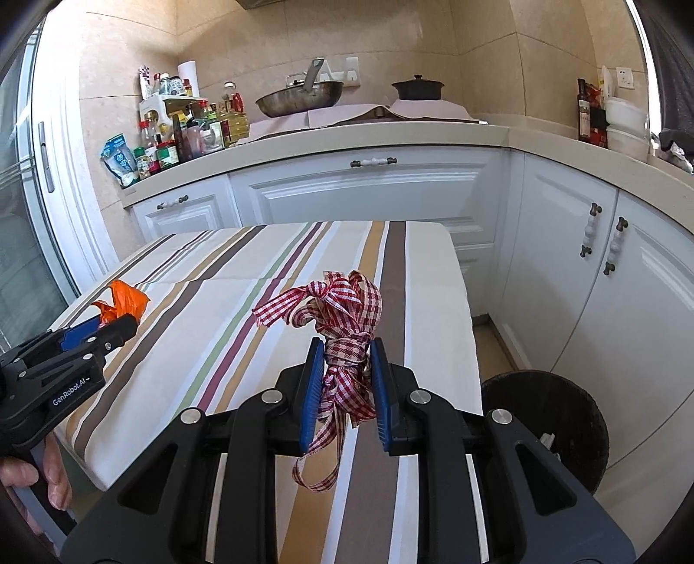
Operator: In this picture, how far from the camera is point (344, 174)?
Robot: 26.1 in
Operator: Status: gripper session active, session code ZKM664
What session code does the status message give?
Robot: The session code is ZKM664.
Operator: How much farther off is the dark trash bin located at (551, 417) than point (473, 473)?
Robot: 8.6 in
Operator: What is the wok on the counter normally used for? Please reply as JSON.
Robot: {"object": "wok", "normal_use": "frying and stir-frying food"}
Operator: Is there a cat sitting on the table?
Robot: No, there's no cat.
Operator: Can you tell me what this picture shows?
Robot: A gripper holds a red and white checked ribbon tied in a bow above a striped tablecloth, in a kitchen with white cabinets, cookware and bottles on the counter, while a second gripper at the left holds something orange.
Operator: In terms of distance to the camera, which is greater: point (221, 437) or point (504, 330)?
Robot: point (504, 330)
